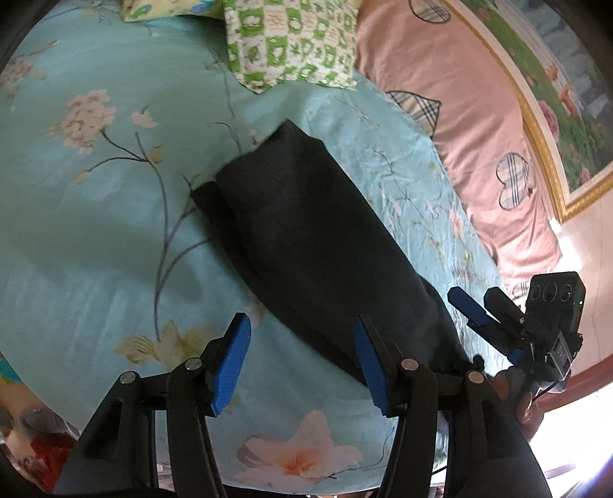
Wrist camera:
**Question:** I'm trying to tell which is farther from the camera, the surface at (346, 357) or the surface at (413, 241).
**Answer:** surface at (413, 241)

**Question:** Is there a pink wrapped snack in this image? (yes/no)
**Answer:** No

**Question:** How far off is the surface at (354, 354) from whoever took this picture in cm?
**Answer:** 16.5

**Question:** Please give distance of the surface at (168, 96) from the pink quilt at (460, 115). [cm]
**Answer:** 64.2

